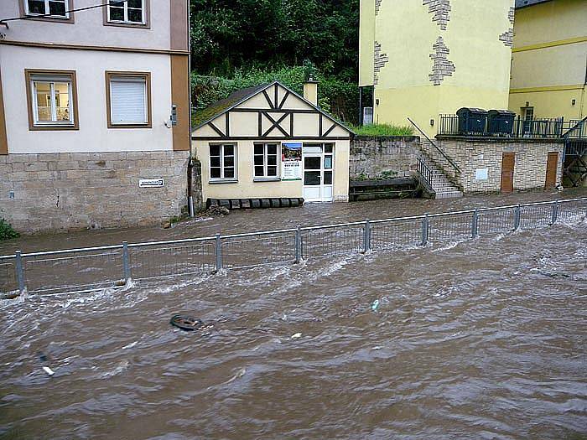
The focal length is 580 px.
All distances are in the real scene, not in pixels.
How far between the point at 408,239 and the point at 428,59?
1506cm

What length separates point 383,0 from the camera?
28203mm

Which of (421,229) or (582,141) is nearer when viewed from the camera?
(421,229)

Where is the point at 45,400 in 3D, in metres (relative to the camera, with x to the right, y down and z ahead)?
(-2.78, 2.02, 6.49)

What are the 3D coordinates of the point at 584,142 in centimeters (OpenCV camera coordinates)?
(1348, -362, 2686)

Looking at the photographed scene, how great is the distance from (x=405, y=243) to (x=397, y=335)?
4.98 m

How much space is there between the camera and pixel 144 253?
10.2 m

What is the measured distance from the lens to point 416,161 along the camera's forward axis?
2375 centimetres

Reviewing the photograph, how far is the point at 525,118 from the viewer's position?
31.5 m

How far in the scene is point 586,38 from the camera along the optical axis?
2812 cm

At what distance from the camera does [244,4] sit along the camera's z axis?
3017 cm

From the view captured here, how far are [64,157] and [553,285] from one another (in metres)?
12.3

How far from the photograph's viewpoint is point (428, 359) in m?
7.55

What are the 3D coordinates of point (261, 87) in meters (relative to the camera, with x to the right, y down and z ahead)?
(-1.10, -4.52, 19.75)

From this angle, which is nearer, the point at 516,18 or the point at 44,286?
the point at 44,286

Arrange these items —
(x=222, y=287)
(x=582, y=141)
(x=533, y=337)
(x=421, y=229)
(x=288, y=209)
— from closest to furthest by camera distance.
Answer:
(x=533, y=337) → (x=222, y=287) → (x=421, y=229) → (x=288, y=209) → (x=582, y=141)

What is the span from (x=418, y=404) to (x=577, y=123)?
25.6 m

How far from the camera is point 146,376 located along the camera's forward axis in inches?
279

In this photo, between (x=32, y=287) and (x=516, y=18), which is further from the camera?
(x=516, y=18)

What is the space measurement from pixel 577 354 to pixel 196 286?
6.12 m

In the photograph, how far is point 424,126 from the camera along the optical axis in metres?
26.1

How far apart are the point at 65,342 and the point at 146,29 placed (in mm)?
10427

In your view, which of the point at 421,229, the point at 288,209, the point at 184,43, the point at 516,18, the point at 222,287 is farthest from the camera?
the point at 516,18
